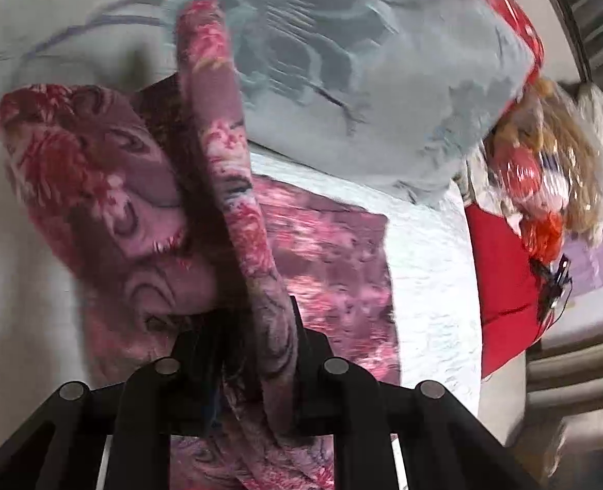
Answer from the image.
Nearer to camera: pixel (488, 354), or pixel (371, 283)? pixel (371, 283)
Tell me if pixel (385, 65) is beyond 13 centimeters from the camera. Write 1 for yes and 0 for no. 1
Camera-to-pixel (58, 62) range in centimetres? Round it. 13
distance camera pixel (497, 172)
Measure in centimetres. Round it. 70
Of pixel (441, 122) and pixel (386, 480), which is a longer way from the camera? pixel (441, 122)
In three-dimensional space, how far apart are pixel (497, 172) and pixel (488, 354) in centimetres? Round it. 44
